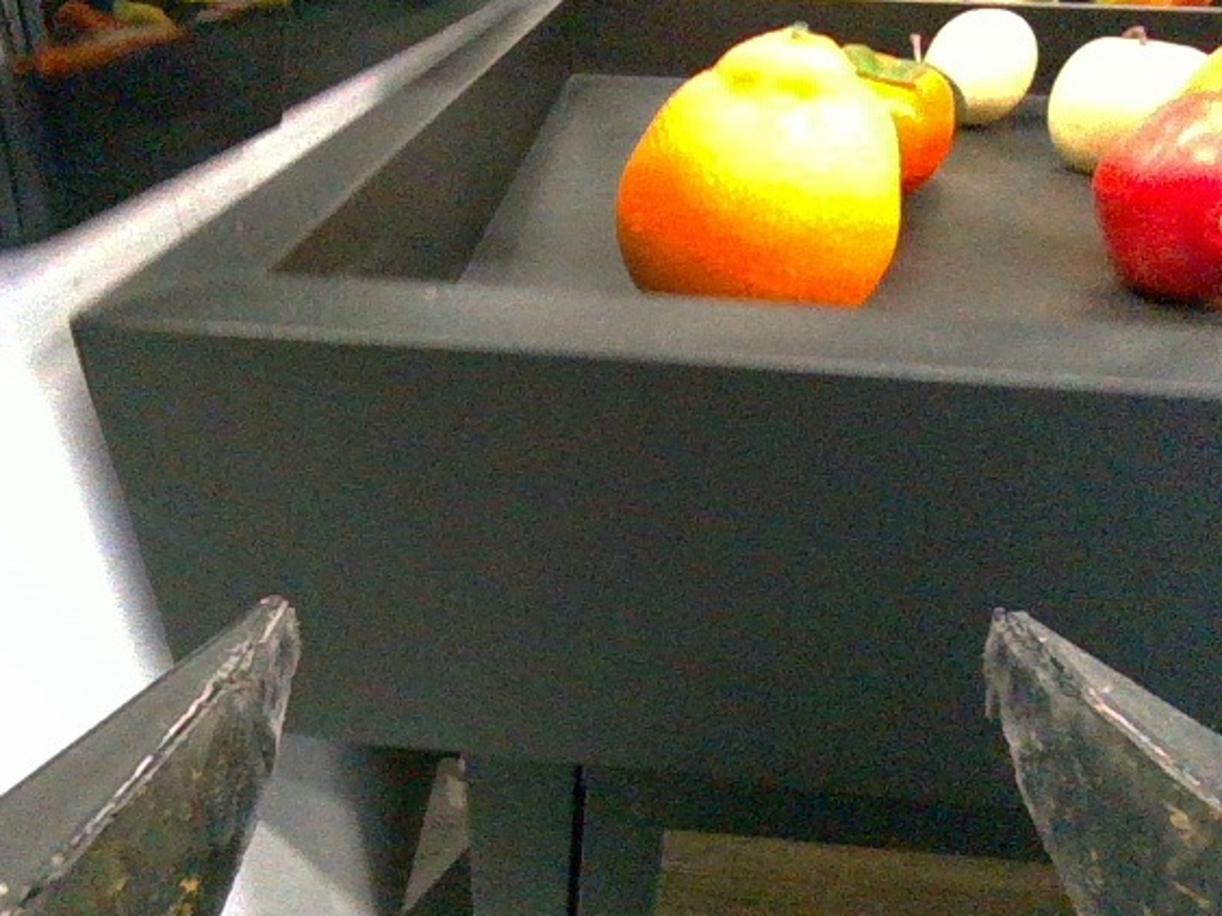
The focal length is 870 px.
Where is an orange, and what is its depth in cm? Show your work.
Pixel: (758, 172)
Edge pixels: (632, 153), (902, 173)
Size in pixels = √((902 − 632)² + (173 − 153)²) = 271 px
Actual size ≈ 8.1 cm
Depth = focal length × actual size ÷ size in pixels = 870 × 8.1 ÷ 271 = 26.0 cm
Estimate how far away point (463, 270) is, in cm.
32.9
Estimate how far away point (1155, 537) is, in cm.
15.3
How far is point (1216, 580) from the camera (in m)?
0.155
